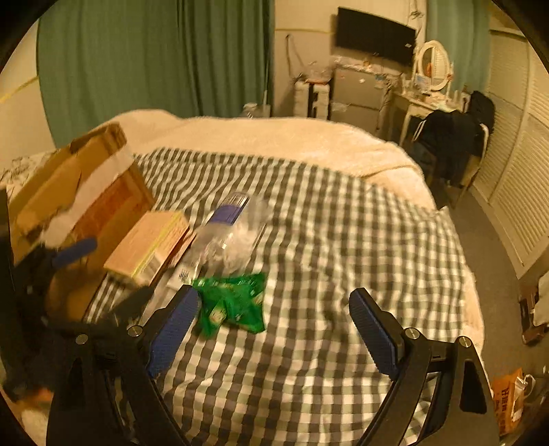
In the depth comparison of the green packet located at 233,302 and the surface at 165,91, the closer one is the green packet located at 233,302.
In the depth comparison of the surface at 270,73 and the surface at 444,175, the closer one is the surface at 444,175.
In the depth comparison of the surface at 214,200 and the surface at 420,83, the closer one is the surface at 214,200.
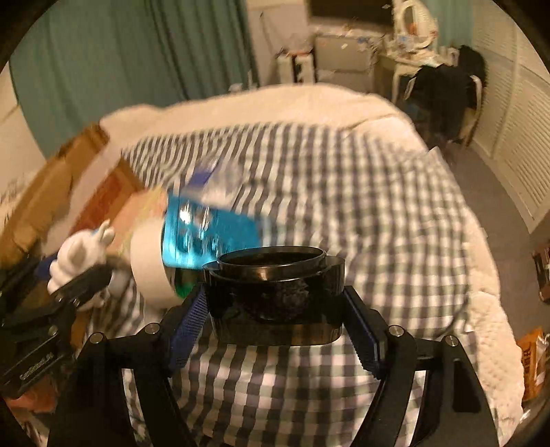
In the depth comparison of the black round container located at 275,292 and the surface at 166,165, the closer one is the black round container located at 275,292.
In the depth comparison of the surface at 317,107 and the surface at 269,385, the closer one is the surface at 269,385.
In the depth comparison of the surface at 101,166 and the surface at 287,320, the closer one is the surface at 287,320.
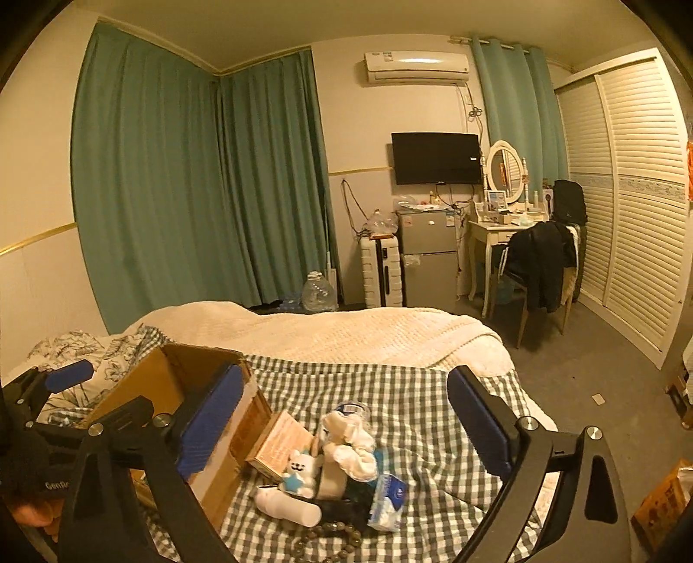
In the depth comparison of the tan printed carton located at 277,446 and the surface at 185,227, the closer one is the tan printed carton located at 277,446.
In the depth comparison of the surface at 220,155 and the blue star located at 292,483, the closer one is the blue star located at 292,483.
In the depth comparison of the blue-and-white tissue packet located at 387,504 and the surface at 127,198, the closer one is the blue-and-white tissue packet located at 387,504.
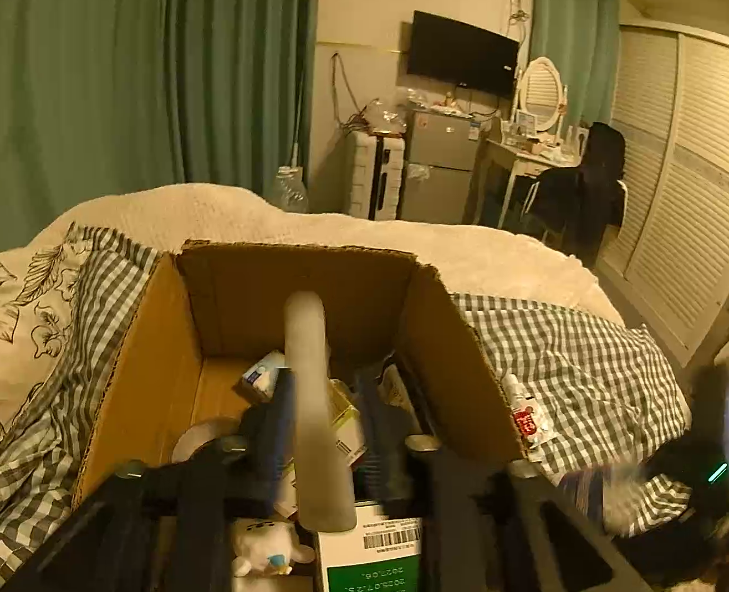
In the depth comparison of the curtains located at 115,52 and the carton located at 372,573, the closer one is the carton.
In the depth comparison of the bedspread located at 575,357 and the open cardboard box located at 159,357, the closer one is the open cardboard box.
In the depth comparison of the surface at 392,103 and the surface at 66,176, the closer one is the surface at 66,176.
